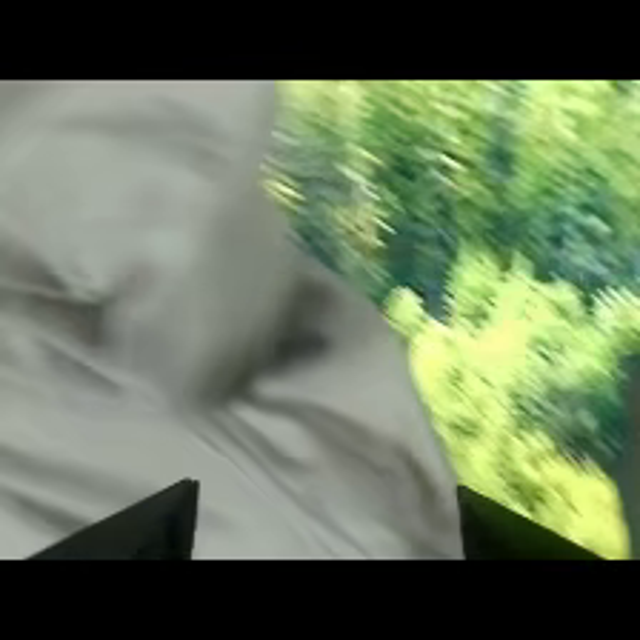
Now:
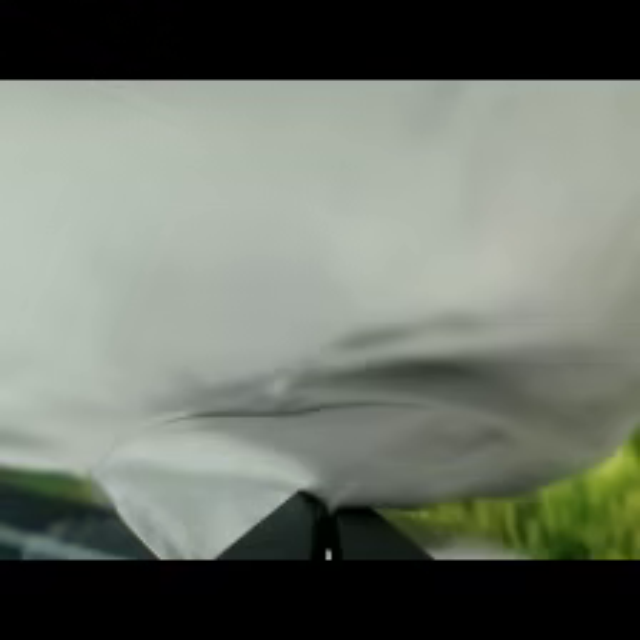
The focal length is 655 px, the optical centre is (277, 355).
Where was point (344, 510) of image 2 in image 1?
on the gripper
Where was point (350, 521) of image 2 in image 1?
on the gripper
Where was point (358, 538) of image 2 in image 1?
on the gripper
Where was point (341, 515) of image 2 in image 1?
on the gripper
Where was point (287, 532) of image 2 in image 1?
on the gripper
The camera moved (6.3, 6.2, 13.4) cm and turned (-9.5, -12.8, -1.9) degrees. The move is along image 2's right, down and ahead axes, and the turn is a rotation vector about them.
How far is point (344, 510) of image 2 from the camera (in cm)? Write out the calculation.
Match in image 1: it moves with the camera, so can't triangulate
Depth by eye ~ 14.1 cm
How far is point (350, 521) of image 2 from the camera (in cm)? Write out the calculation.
Match in image 1: it moves with the camera, so can't triangulate
Depth by eye ~ 13.4 cm
